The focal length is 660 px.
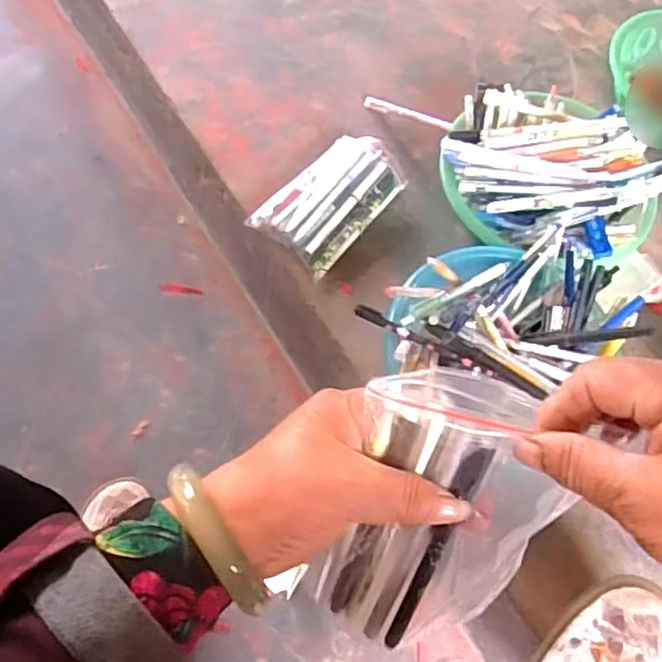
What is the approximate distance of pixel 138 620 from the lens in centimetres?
26.0

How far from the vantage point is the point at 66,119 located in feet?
3.292

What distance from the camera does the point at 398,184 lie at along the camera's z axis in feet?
2.469

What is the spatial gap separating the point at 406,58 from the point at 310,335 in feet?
1.385

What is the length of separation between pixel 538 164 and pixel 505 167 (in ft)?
0.108

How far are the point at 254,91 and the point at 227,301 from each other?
10.91 inches

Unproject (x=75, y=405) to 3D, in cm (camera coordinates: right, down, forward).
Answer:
(-31.3, 9.1, 81.1)

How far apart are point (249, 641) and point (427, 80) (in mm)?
719

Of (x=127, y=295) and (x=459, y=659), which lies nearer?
(x=459, y=659)

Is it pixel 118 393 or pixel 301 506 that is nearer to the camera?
pixel 301 506

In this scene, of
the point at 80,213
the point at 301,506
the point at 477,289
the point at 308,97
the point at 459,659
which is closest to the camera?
the point at 301,506

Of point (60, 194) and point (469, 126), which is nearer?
point (469, 126)

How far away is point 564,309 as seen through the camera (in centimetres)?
64.0

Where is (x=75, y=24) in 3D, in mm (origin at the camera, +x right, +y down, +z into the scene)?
(-398, -478, 1033)

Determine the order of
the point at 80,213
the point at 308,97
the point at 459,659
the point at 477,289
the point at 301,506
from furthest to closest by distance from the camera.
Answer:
the point at 80,213
the point at 308,97
the point at 459,659
the point at 477,289
the point at 301,506

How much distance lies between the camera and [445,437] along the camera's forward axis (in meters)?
0.292

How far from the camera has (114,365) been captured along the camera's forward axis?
83.2 centimetres

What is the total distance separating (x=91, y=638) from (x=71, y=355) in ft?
2.091

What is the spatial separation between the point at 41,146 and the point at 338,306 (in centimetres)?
55.9

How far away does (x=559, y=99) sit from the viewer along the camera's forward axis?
2.489 ft

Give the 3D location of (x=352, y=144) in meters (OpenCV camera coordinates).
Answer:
(0.024, -0.213, 0.757)

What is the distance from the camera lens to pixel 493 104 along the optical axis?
73.3 cm

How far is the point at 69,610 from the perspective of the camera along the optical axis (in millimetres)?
257
